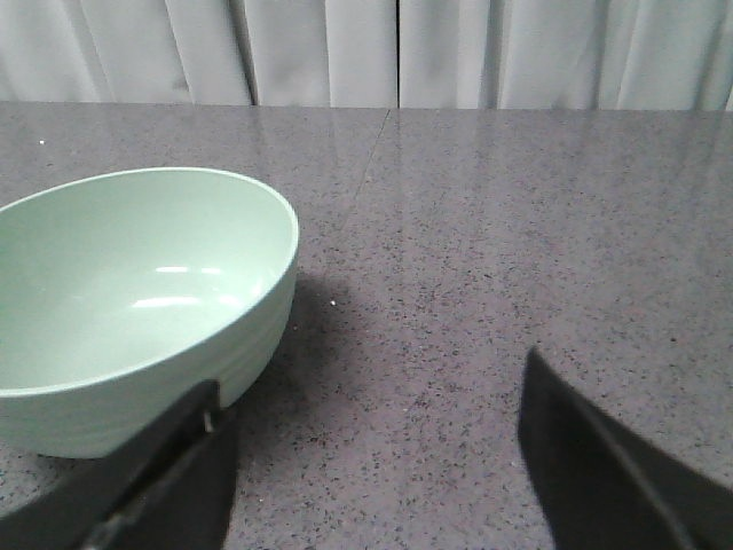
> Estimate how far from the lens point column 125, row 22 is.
~72.1 centimeters
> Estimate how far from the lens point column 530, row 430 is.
~9.3 centimeters
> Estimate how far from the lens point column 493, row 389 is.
~32.9 centimeters
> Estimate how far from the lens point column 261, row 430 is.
~31.1 centimeters
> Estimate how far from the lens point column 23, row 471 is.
~29.6 centimeters
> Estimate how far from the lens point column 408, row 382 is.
~33.6 centimeters
